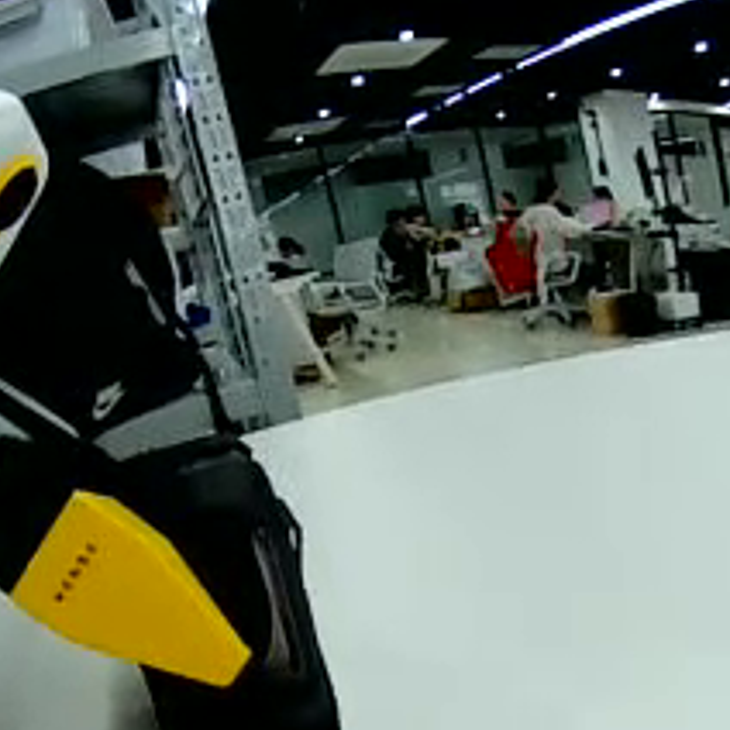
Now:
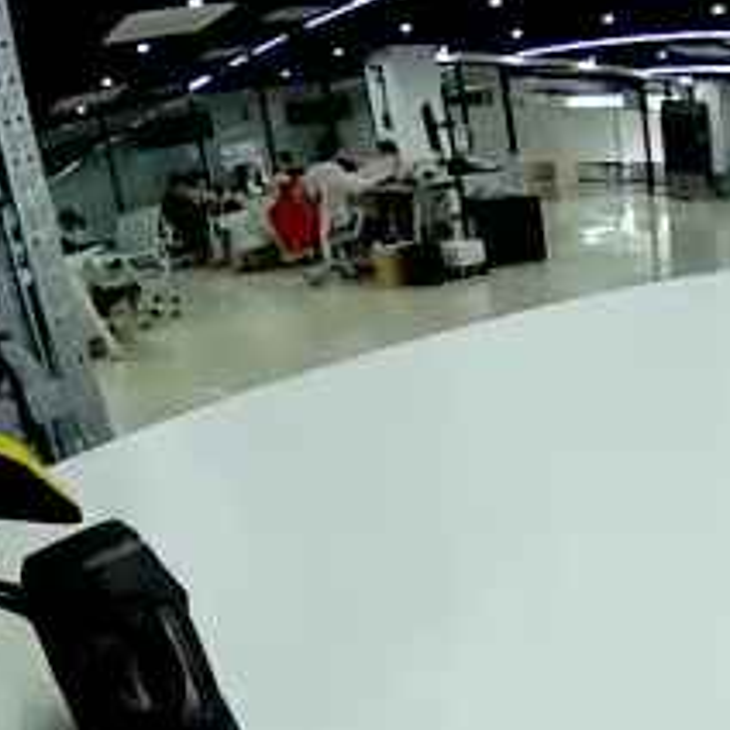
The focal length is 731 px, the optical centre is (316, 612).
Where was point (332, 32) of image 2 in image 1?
[543, 74]
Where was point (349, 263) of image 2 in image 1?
[565, 308]
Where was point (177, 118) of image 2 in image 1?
[395, 155]
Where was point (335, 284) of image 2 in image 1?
[551, 328]
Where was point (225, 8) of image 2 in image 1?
[436, 43]
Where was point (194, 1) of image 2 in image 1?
[405, 35]
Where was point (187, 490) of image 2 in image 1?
[359, 471]
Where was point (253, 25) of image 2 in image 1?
[465, 63]
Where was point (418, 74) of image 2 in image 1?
[630, 119]
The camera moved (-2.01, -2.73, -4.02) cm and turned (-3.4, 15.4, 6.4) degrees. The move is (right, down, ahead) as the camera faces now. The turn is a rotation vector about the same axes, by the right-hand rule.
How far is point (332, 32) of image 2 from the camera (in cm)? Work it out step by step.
Match in image 1: (543, 74)
Lens distortion: too large to triangulate
Depth by eye ≈ 487.7 cm
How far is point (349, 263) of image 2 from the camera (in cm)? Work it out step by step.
Match in image 1: (565, 308)
Lens distortion: too large to triangulate
Depth by eye ≈ 477.2 cm
